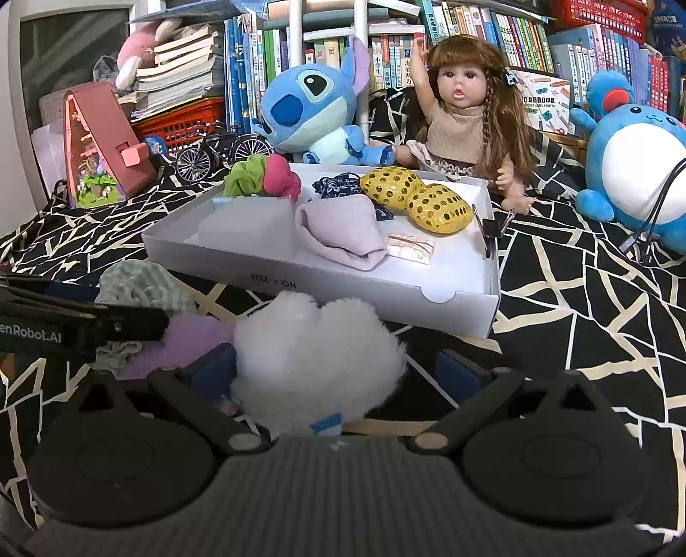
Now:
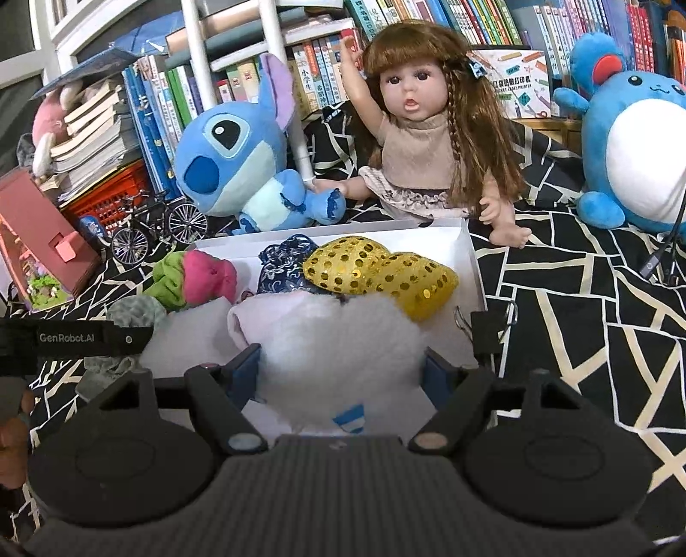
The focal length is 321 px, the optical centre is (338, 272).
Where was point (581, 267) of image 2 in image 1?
[570, 233]
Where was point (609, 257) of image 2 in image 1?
[594, 234]
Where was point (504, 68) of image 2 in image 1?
[535, 88]
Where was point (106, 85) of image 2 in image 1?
[205, 28]
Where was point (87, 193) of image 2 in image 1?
[163, 114]
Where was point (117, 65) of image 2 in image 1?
[219, 14]
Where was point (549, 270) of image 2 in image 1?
[544, 229]
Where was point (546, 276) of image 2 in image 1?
[542, 232]
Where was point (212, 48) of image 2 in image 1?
[307, 22]
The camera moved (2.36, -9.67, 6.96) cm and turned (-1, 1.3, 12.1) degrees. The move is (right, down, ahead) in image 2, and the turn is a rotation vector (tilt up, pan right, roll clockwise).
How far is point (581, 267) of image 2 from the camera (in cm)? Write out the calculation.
In image 1: (570, 233)
Lens distortion: too large to triangulate
Estimated depth ≈ 22.3 cm
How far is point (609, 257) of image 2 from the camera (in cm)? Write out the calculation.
In image 1: (594, 234)
Lens distortion: too large to triangulate
Estimated depth ≈ 21.9 cm
